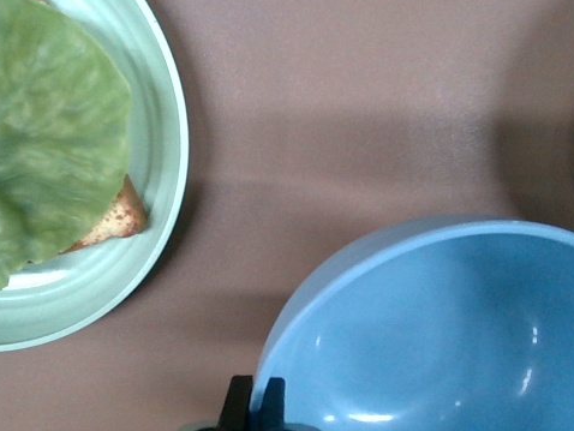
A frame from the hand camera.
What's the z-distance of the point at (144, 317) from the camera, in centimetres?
Approximately 24.1 centimetres.
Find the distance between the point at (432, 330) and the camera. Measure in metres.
0.185 metres from the camera.
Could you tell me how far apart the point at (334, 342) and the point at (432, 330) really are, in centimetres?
Close to 4.0 centimetres.
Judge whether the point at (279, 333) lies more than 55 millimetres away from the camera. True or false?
True
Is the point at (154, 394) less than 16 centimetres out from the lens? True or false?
False
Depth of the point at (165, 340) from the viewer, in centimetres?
It's about 24.4 centimetres away.
